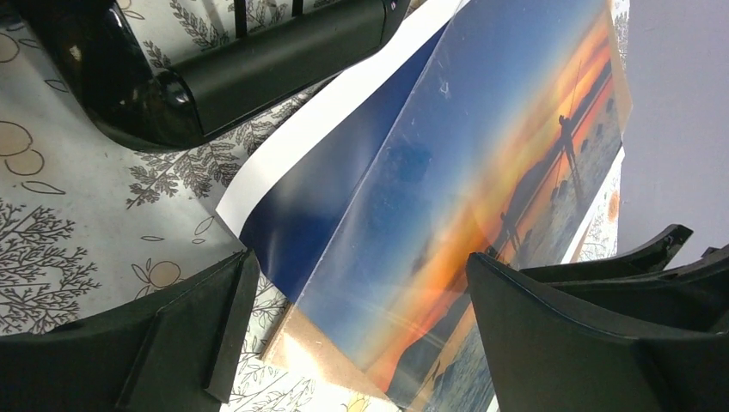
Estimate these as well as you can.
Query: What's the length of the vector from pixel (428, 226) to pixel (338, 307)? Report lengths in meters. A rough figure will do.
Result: 0.07
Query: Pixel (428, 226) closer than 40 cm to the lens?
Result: Yep.
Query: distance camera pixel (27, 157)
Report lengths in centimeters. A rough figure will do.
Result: 10
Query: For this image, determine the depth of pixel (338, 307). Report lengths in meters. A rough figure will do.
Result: 0.18
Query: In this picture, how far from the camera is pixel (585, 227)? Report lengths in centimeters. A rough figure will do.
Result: 40
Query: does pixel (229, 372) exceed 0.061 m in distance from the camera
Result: Yep.
